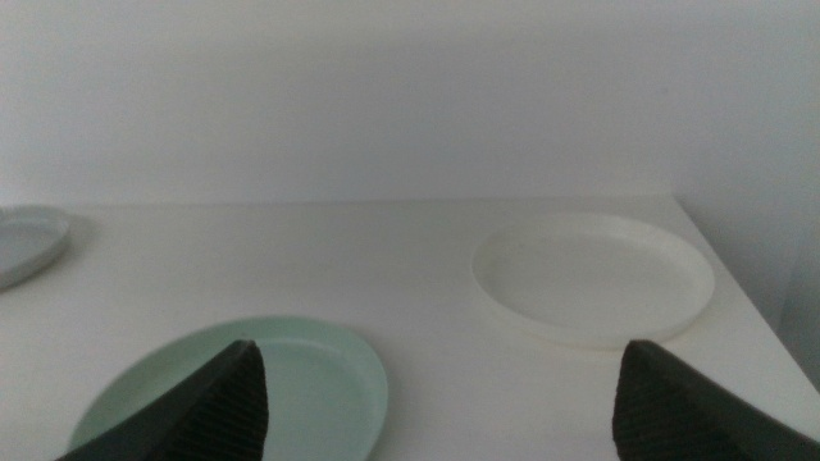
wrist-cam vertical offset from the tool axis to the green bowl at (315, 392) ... 0.164 metres down.
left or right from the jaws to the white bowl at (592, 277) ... Right.
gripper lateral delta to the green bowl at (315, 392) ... 0.070 metres to the left.
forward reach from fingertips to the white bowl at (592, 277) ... 0.352 metres.
